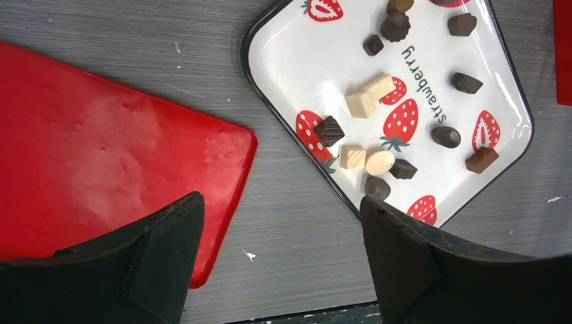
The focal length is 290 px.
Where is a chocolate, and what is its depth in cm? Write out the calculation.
Pixel: (485, 156)
Endpoints: (469, 170), (493, 149)
Apparent span = sqrt((493 - 469)^2 + (170 - 149)^2) = 32 px
Physical span ≈ 4.0 cm
Depth = focal length * physical span / apparent span = 290 * 4.0 / 32 = 36.2 cm
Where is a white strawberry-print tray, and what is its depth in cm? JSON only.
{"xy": [308, 64], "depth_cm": 30.4}
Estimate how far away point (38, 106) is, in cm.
25.6
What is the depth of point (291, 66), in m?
0.300
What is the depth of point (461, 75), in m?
0.338
